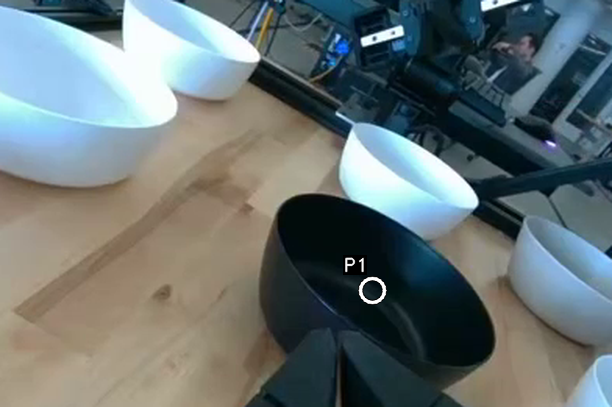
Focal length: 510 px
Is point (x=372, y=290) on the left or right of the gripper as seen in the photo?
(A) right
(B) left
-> A
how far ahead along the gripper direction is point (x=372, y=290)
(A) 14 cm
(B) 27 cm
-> B
